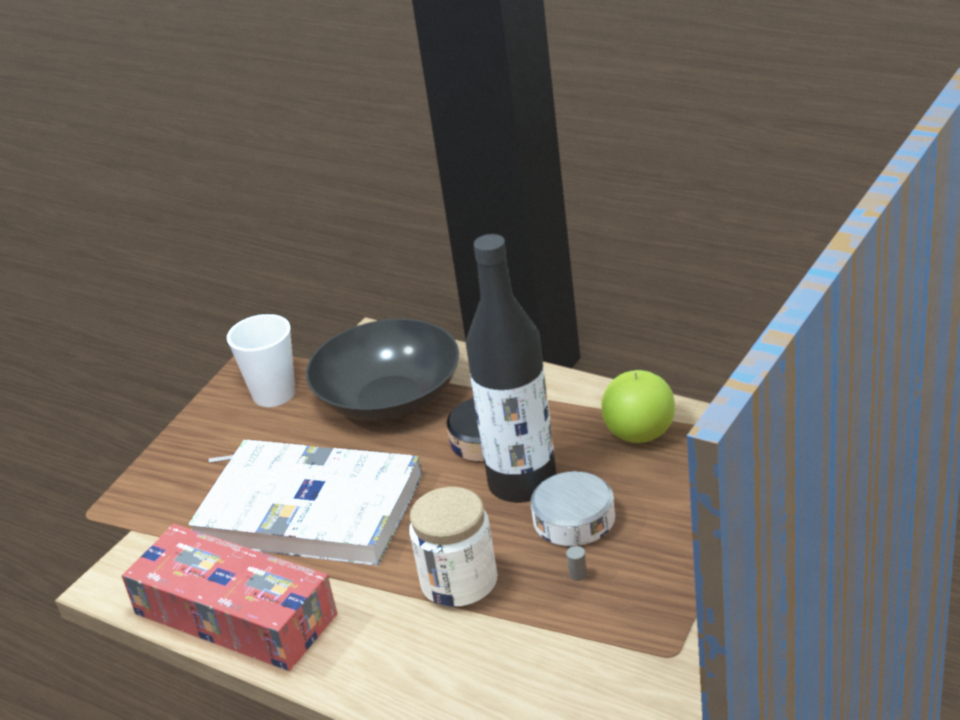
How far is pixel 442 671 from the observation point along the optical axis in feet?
4.484

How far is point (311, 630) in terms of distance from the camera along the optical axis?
4.624 ft

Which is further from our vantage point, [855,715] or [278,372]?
[278,372]

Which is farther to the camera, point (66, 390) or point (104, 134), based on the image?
point (104, 134)

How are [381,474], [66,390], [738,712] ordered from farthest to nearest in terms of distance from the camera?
[66,390]
[381,474]
[738,712]

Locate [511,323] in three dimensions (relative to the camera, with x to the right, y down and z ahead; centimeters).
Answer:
(3.1, -3.6, 143.6)

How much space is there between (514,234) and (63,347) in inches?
51.15

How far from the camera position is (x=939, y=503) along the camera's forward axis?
147.3cm

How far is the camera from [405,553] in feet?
4.938

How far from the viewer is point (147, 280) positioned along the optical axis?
12.616 feet

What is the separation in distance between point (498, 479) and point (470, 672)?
24.5cm

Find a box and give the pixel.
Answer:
(231,596)

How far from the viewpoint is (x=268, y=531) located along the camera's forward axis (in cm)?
151.8

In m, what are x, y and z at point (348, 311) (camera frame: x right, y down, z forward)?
(-0.326, -0.120, 3.596)

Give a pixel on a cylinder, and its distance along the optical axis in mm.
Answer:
(576,563), 1427 mm

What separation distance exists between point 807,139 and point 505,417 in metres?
2.778

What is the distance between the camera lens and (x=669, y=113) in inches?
167.94

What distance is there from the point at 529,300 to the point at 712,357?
46.8cm

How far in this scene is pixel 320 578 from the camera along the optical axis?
1.410 m
